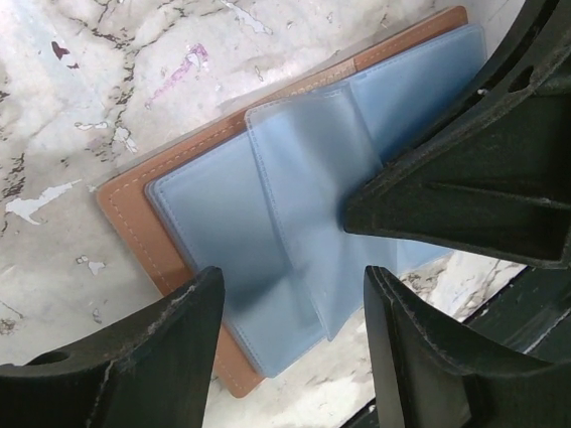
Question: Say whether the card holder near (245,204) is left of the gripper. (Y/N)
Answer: Y

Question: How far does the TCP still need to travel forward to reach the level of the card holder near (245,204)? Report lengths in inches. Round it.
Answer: about 1 in

